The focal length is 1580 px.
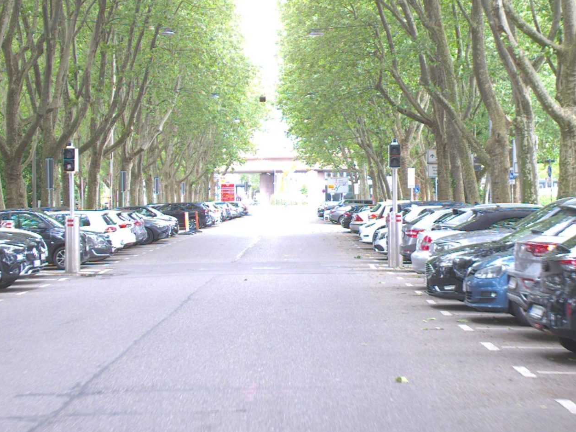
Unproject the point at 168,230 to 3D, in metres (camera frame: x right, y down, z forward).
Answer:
(-4.66, 0.54, 61.61)

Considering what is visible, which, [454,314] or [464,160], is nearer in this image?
[454,314]

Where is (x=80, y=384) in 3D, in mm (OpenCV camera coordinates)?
(-1734, 1402, 13192)

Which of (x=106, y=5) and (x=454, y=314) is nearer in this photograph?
(x=454, y=314)

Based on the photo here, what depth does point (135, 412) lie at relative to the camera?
11602 millimetres

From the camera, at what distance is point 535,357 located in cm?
1540

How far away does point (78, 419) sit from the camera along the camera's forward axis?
11090 millimetres

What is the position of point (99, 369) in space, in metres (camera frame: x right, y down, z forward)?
(-1.74, 1.41, 14.56)

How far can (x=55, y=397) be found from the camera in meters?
12.6

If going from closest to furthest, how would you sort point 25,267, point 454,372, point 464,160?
point 454,372 < point 25,267 < point 464,160

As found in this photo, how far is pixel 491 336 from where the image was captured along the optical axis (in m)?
17.8

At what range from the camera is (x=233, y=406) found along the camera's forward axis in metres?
11.8

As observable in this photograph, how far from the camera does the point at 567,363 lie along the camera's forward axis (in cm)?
1484

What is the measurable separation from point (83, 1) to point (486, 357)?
59389 millimetres

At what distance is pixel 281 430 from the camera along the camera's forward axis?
409 inches

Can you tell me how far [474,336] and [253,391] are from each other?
220 inches

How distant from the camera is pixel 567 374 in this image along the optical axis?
13947 millimetres

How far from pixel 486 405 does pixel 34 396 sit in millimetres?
3674

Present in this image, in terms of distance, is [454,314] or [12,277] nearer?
[454,314]

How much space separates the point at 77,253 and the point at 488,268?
68.0ft

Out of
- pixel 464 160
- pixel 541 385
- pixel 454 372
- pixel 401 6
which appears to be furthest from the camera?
pixel 464 160

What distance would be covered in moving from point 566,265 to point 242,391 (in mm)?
3627

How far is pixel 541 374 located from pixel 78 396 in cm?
408
